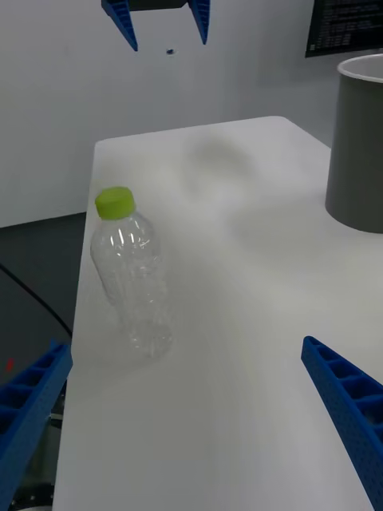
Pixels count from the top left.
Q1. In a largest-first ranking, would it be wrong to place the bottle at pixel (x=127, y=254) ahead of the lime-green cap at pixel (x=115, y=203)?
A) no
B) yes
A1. A

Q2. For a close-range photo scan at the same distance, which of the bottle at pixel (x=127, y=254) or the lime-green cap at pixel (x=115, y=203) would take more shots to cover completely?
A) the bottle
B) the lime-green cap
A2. A

